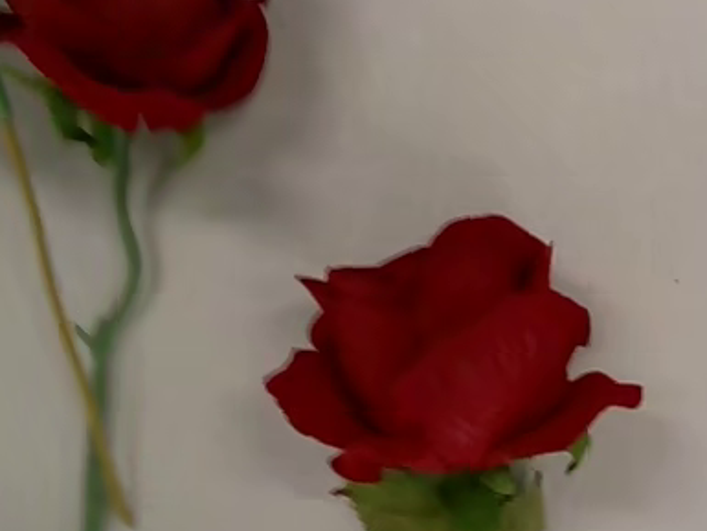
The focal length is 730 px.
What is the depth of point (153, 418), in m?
0.245
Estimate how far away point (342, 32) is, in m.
0.235
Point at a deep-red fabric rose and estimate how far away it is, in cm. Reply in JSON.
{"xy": [476, 344], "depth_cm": 17.1}
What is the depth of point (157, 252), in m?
0.245
